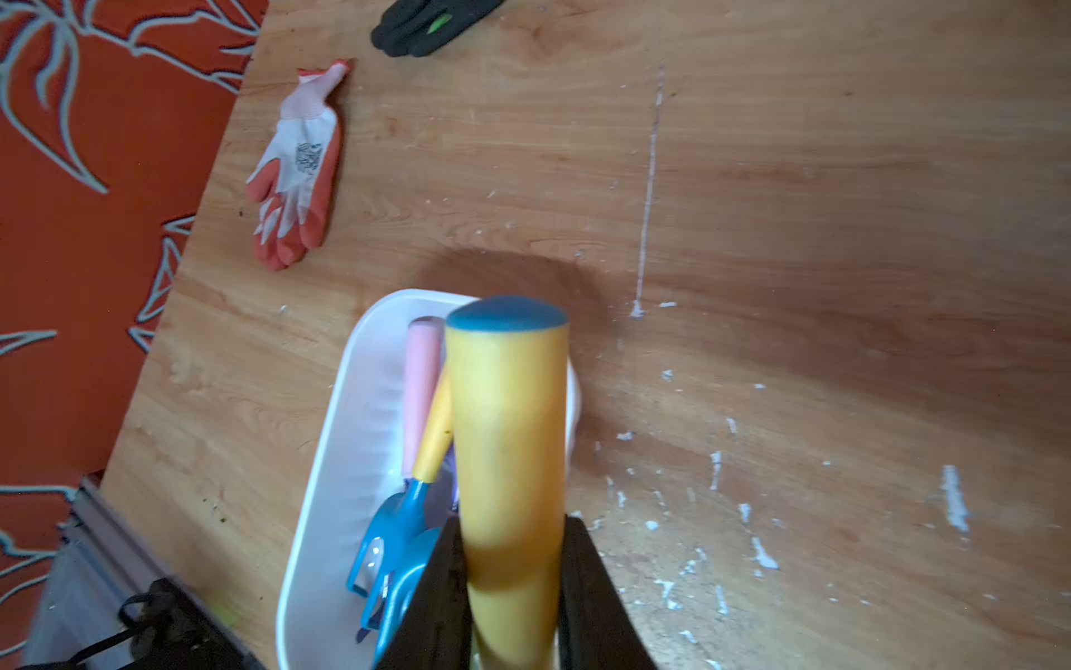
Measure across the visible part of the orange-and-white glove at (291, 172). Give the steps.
True size ≈ 21.2 cm
Edges: (273, 270), (310, 70)
Size in the image = √((310 − 273)² + (270 − 70)²) = 203 px
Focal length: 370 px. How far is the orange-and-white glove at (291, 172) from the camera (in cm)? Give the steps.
Depth = focal length × true size ÷ size in the image = 370 × 21.2 ÷ 203 = 38.6 cm
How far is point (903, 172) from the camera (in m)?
0.211
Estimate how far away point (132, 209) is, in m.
0.462
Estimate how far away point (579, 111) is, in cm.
29.7
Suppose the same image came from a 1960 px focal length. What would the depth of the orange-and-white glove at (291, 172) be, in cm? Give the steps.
Depth = focal length × true size ÷ size in the image = 1960 × 21.2 ÷ 203 = 204.7 cm
